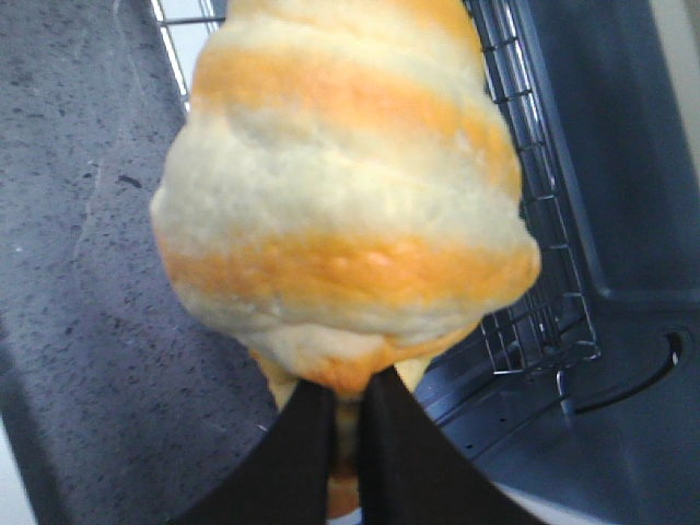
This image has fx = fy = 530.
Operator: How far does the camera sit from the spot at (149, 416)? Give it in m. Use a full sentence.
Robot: In camera coordinates, the spot at (149, 416) has a depth of 0.223 metres.
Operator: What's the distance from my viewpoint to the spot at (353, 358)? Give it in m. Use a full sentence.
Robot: The spot at (353, 358) sits 0.097 metres from the camera.
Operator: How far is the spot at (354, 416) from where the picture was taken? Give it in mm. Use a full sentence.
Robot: In camera coordinates, the spot at (354, 416) has a depth of 101 millimetres.
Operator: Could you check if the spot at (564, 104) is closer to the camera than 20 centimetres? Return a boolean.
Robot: False
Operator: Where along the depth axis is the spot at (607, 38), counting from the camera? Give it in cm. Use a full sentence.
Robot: The z-distance from the camera to the spot at (607, 38) is 31.7 centimetres.
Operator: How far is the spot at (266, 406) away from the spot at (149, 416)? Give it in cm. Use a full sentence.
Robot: Taking depth into account, the spot at (266, 406) and the spot at (149, 416) are 5.3 centimetres apart.
